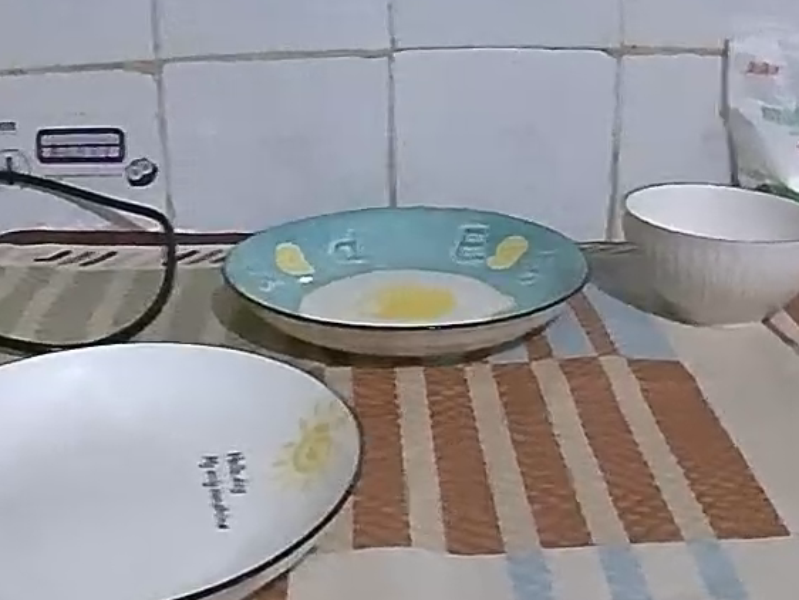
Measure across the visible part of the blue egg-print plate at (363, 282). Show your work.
Physical size ≈ 18.9 cm
Opposite edges: (232, 289), (586, 277)
Size in pixels = sqrt((586 - 232)^2 + (289 - 277)^2) = 354 px
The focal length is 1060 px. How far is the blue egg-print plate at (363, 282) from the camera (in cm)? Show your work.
Distance = focal length * physical size / size in pixels = 1060 * 18.9 / 354 = 56.6 cm
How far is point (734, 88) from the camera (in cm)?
66.0
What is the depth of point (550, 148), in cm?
68.9
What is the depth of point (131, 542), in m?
0.379
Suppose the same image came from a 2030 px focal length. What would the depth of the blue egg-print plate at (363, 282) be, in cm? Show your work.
Distance = focal length * physical size / size in pixels = 2030 * 18.9 / 354 = 108.4 cm
